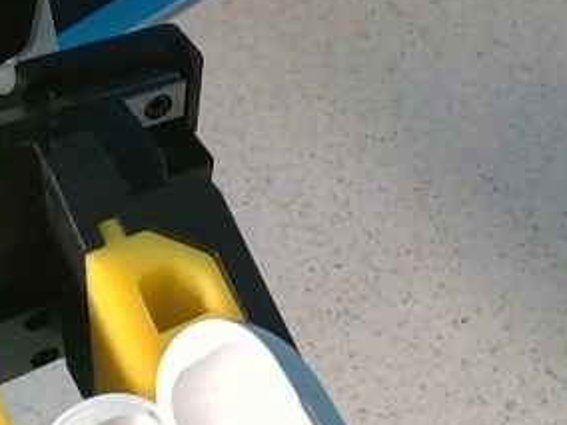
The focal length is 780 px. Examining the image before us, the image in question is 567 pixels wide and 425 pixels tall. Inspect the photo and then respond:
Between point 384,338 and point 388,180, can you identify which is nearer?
point 384,338

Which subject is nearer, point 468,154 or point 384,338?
point 384,338

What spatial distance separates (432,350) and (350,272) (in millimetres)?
81

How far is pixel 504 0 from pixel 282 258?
0.293 meters

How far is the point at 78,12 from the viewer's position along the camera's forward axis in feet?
2.500

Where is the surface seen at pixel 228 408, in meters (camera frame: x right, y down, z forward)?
(-0.007, 0.026, 0.101)

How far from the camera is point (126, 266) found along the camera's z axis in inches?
4.82

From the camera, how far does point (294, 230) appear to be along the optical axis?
1.881 feet

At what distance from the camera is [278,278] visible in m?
0.553

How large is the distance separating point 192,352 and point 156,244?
1.10 inches

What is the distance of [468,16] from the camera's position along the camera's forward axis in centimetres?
66.0

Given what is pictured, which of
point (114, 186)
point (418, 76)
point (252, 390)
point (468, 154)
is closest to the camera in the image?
point (252, 390)

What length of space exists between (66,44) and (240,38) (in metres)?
0.175

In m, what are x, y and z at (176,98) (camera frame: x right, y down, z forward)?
(-0.022, -0.023, 0.165)

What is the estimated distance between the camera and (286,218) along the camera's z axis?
1.903 ft

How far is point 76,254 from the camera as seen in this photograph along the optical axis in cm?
12.8

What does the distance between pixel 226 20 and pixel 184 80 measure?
56.4cm

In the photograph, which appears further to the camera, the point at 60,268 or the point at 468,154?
the point at 468,154

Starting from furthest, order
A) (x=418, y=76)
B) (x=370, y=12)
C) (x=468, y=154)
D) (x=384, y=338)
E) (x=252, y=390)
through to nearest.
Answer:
(x=370, y=12)
(x=418, y=76)
(x=468, y=154)
(x=384, y=338)
(x=252, y=390)

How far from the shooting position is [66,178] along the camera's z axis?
13.2 cm

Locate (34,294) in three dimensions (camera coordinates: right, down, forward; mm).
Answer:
(-50, 17, 156)

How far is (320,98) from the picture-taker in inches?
25.18
